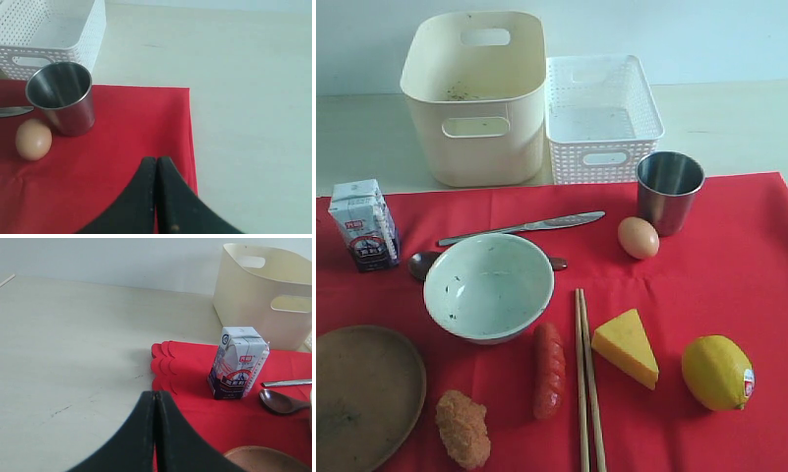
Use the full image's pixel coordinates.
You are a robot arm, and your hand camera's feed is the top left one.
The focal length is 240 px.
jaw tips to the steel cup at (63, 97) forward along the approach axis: 23.4 cm
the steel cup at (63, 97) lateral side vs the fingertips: Left
